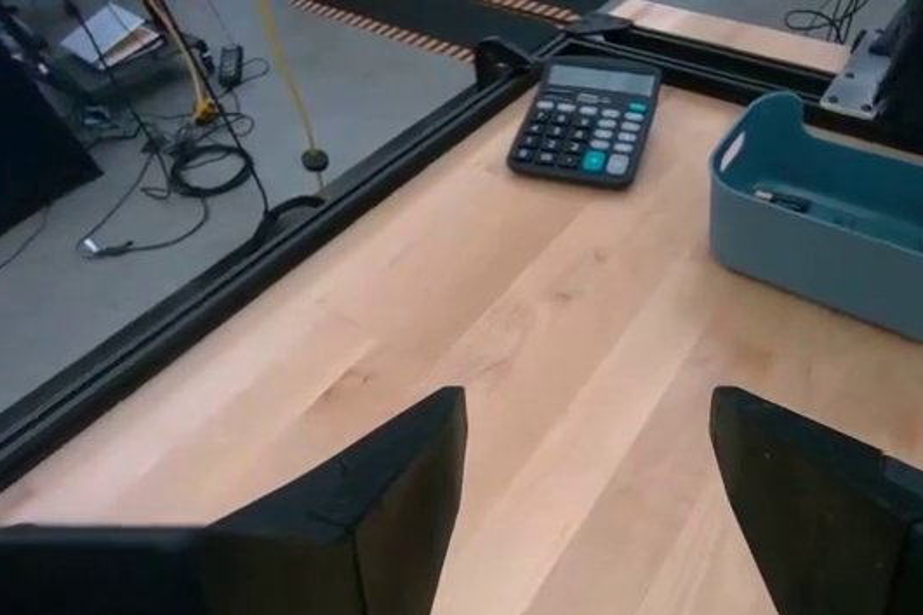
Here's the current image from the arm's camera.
Along the line the hand is pointing, how far ahead of the fingertips does the black frame rail at [244, 277] lie? In mm, please.
Answer:
313 millimetres
How far must the arm move sideways so the gripper is aligned with the black frame rail at [244, 277]? In mm, please.
Answer:
left 239 millimetres
